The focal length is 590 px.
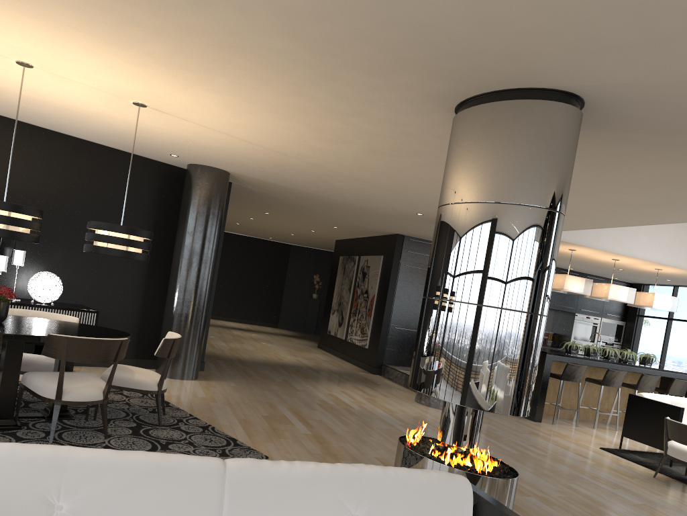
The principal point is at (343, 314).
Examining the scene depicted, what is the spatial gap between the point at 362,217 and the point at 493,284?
666cm

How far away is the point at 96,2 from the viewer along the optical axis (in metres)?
3.16

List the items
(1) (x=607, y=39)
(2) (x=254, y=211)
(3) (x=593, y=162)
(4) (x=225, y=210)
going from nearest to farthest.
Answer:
(1) (x=607, y=39), (3) (x=593, y=162), (4) (x=225, y=210), (2) (x=254, y=211)

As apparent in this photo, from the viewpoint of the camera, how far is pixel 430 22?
277 cm

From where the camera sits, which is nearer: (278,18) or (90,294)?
(278,18)

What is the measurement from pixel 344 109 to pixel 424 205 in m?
3.65

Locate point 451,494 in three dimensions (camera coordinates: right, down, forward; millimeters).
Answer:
(406, 675, 2232)

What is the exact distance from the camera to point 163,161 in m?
7.70

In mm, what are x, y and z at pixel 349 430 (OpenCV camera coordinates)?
(61, 1231, 6322)

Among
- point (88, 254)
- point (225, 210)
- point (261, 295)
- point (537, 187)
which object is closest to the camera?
point (537, 187)

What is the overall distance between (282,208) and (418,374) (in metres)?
7.25

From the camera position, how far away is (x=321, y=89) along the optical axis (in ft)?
12.9

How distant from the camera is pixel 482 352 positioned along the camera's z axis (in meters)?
3.39

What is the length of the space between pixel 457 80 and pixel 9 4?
8.53 ft

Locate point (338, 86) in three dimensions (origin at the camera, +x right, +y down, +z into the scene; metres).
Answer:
(-0.03, -1.47, 3.83)

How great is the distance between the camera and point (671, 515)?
5.12 metres

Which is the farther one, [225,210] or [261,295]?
[261,295]

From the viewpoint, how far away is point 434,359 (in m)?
3.61

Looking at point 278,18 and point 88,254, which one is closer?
point 278,18

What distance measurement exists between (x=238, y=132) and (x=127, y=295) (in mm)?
3184

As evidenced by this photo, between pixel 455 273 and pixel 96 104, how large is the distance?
12.3 feet

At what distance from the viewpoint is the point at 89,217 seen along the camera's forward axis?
23.7ft

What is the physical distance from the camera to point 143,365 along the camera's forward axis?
7.92 metres
